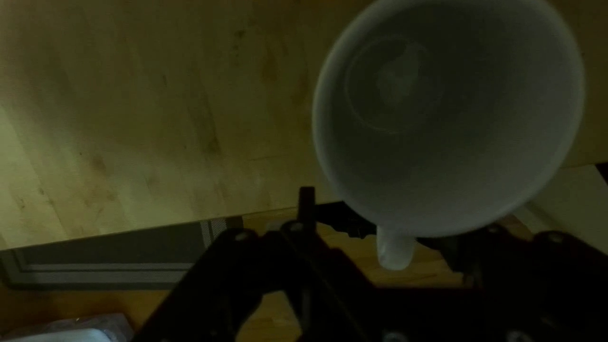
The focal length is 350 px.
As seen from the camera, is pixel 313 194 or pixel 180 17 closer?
pixel 313 194

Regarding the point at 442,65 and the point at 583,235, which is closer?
the point at 442,65

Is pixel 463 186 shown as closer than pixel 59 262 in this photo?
Yes

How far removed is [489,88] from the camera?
144 mm

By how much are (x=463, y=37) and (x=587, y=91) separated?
0.105m

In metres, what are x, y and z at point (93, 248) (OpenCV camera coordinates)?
(-0.765, 0.274, 1.250)

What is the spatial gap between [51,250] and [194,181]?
1360 mm

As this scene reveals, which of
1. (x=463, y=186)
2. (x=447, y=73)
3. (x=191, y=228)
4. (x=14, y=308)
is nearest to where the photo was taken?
(x=463, y=186)

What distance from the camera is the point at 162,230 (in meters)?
1.223

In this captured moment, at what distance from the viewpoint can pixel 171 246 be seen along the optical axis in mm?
1247

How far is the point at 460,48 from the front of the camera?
6.06 inches

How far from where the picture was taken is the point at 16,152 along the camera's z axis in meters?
0.223

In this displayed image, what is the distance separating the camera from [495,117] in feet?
0.462

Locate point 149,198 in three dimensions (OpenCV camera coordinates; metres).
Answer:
(-0.104, 0.018, 0.232)

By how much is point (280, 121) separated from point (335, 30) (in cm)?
6.0

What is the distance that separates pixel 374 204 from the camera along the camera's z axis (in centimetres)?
11.9

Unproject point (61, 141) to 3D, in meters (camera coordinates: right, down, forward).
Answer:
(-0.155, -0.019, 0.220)

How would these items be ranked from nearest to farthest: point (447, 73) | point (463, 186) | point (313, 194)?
1. point (463, 186)
2. point (313, 194)
3. point (447, 73)

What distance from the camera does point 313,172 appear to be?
0.722 feet

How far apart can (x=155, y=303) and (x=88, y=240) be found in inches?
13.63

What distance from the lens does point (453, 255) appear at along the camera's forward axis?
0.139 meters

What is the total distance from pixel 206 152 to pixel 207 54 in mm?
59

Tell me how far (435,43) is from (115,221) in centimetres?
22.8
